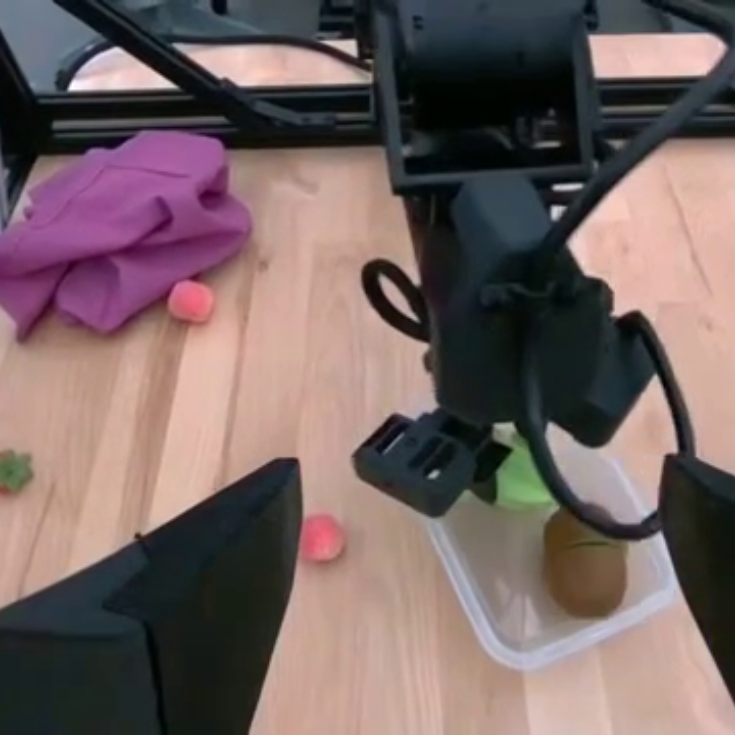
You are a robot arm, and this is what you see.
Q1. If the brown fruit at 582,554 got shoved away from the strawberry at 7,470, would it move to the right from the camera's view?
(A) no
(B) yes
A1. B

Q2. If we cropped this photo down to only its right half, would the strawberry at 7,470 still be in it?
(A) no
(B) yes
A2. A

